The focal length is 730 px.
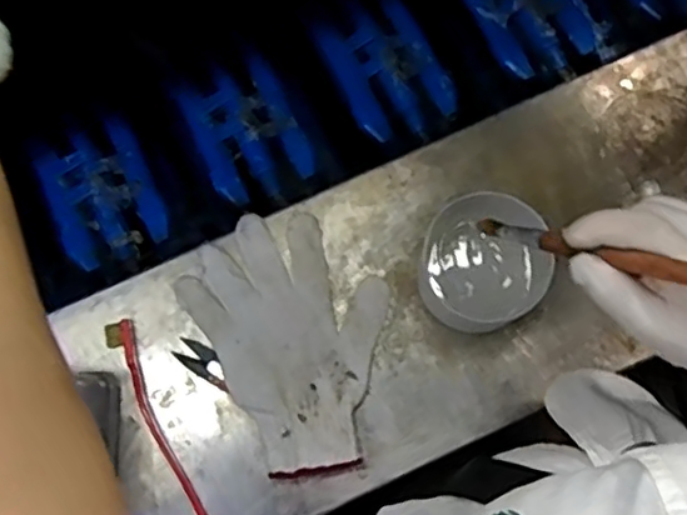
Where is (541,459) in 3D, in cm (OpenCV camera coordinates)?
(12.6, 12.9, 46.3)

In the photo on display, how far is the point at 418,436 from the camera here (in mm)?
566

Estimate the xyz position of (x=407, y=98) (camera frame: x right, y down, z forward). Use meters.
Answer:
(0.057, -0.143, 0.655)

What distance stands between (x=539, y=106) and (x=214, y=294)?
0.31 m

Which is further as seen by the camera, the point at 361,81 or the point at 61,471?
the point at 361,81

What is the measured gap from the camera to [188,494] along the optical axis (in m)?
0.57

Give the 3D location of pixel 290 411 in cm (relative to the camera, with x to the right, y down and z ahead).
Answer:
(-4.0, 11.7, 55.5)

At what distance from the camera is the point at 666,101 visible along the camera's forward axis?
24.37 inches

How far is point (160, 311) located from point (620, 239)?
14.83 inches

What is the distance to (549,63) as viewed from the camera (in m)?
0.68

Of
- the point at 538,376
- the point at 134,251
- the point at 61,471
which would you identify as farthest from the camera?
the point at 134,251

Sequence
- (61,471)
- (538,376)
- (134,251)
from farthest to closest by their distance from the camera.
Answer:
1. (134,251)
2. (538,376)
3. (61,471)

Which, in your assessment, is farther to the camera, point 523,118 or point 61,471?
point 523,118

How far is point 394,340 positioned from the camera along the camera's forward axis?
0.58m

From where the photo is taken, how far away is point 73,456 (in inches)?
10.07

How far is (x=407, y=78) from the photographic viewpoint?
2.191ft

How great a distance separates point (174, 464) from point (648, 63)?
519 millimetres

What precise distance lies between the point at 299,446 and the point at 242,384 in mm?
66

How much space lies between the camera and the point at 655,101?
61.9 cm

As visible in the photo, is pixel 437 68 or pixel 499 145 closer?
pixel 499 145

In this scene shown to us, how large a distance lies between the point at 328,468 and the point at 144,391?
0.16 m

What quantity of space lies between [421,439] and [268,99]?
13.03 inches

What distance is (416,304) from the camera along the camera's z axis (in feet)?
1.94
